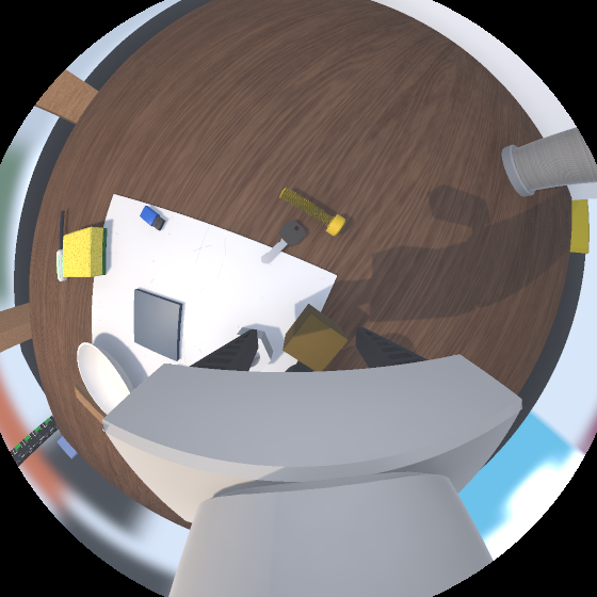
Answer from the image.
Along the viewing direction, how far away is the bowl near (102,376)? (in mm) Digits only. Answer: 207
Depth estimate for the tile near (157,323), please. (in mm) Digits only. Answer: 185
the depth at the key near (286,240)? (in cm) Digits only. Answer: 17.4
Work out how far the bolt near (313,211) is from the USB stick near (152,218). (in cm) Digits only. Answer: 16.5
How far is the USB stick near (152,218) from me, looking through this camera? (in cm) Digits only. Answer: 16.3
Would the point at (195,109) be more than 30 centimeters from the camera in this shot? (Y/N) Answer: N.
